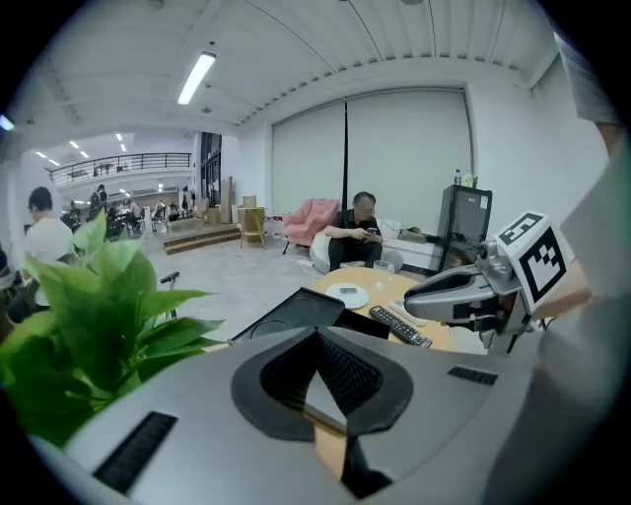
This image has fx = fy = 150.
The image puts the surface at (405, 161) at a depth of 1.6m.
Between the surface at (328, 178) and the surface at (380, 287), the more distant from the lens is the surface at (328, 178).
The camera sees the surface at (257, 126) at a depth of 2.6m.
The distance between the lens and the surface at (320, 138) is 2.2m.
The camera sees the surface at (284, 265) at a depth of 1.9m.
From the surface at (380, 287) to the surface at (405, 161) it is 2.0m.
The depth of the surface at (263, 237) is 2.8m.
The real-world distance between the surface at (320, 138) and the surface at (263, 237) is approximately 2.1m.
